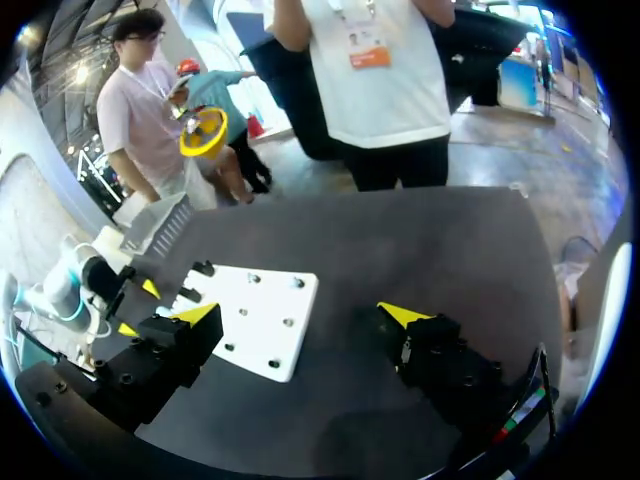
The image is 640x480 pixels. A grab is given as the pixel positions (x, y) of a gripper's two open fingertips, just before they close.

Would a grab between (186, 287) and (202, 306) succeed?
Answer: Yes

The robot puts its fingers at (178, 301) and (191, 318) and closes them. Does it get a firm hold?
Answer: No

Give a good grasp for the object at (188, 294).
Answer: [[188, 306], [198, 287]]

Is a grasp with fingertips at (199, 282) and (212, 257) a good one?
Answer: Yes

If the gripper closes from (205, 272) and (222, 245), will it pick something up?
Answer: No

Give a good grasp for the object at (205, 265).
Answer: [[201, 279], [212, 260]]

